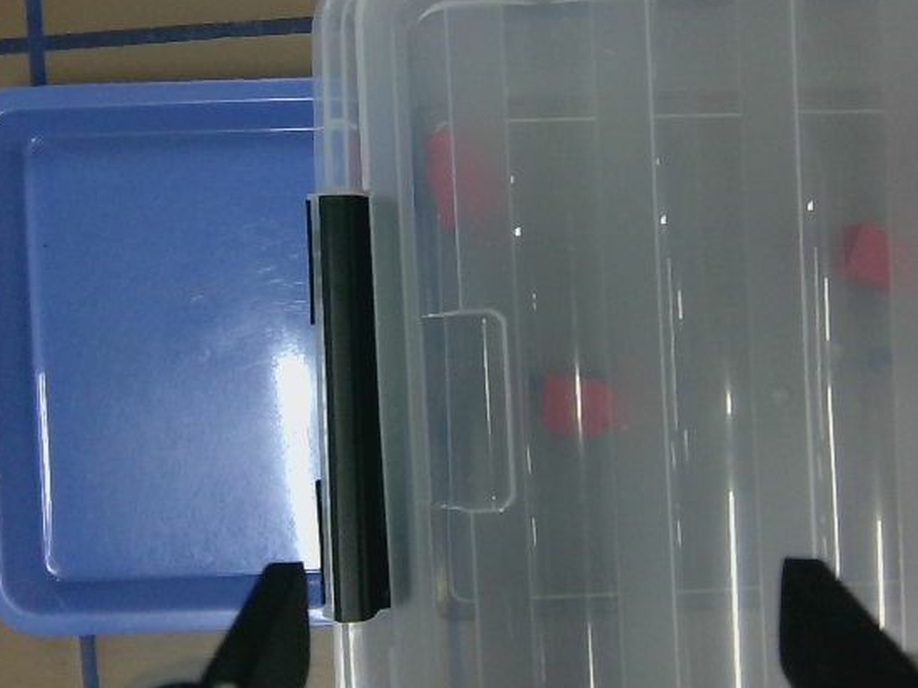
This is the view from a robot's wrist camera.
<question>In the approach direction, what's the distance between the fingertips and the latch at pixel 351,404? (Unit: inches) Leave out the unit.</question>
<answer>6.2</answer>
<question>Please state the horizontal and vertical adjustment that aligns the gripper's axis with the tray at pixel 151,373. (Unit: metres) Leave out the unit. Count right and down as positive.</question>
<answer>-0.225, 0.029</answer>
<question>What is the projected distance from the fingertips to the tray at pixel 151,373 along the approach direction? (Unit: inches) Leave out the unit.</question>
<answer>12.8</answer>
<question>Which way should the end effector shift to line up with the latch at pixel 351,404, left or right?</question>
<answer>left</answer>
